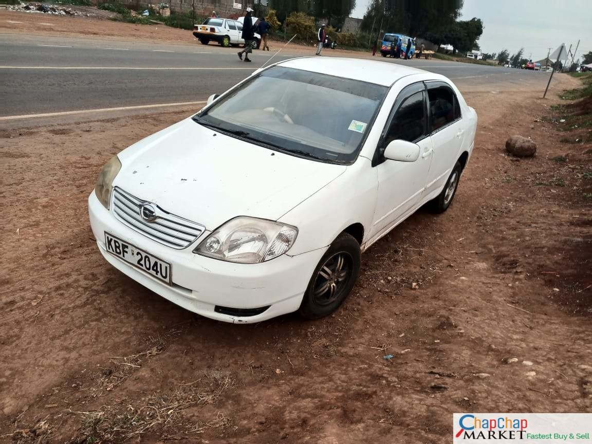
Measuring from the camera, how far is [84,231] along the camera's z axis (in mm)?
4191

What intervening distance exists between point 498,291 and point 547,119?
1397 cm

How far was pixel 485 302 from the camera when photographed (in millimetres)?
3807

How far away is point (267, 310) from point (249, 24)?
663 inches

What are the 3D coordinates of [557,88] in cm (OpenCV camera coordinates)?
(1707, -874, 2955)

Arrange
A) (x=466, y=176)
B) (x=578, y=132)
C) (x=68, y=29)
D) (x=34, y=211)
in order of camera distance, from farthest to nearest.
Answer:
(x=68, y=29) > (x=578, y=132) > (x=466, y=176) > (x=34, y=211)

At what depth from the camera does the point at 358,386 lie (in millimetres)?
2691

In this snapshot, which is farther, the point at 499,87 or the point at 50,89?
the point at 499,87

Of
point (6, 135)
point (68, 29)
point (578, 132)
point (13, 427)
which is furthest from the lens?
point (68, 29)

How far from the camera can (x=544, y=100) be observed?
67.1 ft

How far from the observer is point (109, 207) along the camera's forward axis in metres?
3.09

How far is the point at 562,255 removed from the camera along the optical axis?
185 inches

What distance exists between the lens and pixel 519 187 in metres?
7.46

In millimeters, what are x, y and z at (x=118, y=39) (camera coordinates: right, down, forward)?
(-7612, -7833, 19453)

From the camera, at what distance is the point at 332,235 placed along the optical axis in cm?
301

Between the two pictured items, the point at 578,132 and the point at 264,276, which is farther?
the point at 578,132

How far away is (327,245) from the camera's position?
299 cm

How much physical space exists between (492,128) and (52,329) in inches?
460

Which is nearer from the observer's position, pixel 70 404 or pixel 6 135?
pixel 70 404

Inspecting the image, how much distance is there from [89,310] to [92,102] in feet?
20.9

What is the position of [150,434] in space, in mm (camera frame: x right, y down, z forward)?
(-730, 1069, 2275)

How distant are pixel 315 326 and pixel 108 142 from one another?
462 cm

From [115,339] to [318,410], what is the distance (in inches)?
55.5
